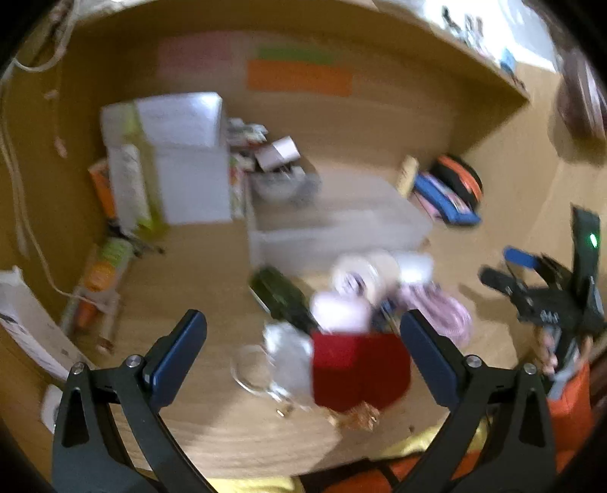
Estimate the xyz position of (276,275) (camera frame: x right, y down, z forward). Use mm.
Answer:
(-29, 32, 247)

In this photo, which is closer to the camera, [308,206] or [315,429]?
[315,429]

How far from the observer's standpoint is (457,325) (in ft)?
0.697

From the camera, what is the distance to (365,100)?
0.415 metres

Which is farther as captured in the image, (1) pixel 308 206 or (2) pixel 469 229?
(2) pixel 469 229

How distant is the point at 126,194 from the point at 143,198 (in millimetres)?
42

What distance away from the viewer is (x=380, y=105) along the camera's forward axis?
42.6 centimetres

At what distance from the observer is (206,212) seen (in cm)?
36.7

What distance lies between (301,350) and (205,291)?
0.153 meters

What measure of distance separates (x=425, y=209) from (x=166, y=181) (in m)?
0.546

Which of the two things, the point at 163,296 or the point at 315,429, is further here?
the point at 163,296

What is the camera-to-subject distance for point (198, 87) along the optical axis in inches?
12.97

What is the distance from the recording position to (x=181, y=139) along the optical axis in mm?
253

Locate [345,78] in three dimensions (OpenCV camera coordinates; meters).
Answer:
(0.086, -0.338, 0.377)

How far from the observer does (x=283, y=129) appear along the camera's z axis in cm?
42.8

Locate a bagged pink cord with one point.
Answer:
[444,311]

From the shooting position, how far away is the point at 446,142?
50.6 centimetres

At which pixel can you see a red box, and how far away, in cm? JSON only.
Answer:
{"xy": [360, 364], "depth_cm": 14.4}

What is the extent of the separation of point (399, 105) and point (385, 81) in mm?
69
